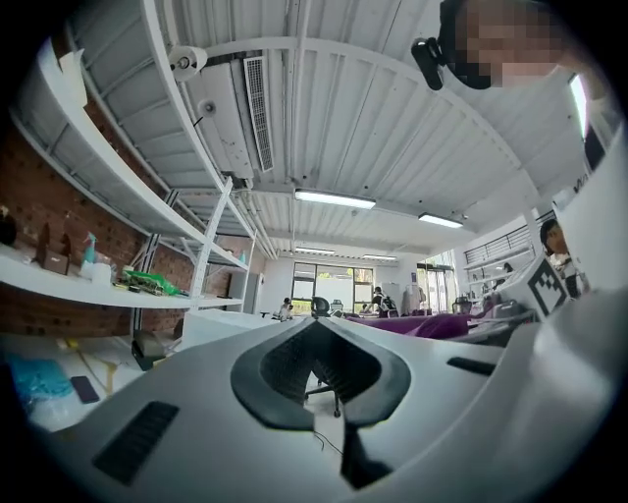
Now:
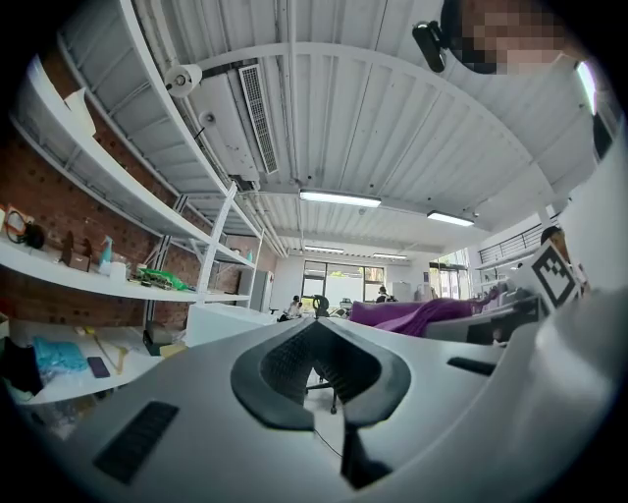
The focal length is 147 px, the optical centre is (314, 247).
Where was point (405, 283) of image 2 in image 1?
[394, 284]
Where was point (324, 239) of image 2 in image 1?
[315, 240]
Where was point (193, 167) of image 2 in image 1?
[189, 158]
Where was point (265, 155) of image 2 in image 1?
[261, 152]
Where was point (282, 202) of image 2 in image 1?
[274, 202]
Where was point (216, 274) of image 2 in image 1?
[206, 277]
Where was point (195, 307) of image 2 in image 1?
[190, 315]
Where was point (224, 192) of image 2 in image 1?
[220, 187]
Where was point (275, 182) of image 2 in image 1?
[268, 181]
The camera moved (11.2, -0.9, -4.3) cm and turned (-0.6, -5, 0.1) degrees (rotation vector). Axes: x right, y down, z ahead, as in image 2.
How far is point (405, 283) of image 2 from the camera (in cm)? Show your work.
In image 1: (394, 284)
Lens distortion: too large to triangulate
Depth ≈ 459.0 cm
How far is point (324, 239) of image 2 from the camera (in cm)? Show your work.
In image 1: (315, 240)
Lens distortion: small
Without the rotation = (315, 240) rotated by (0.6, 5, -0.1) degrees = (328, 238)
Parallax in x = 328 − 324 = 4 px, too small to triangulate
Depth ≈ 422.2 cm
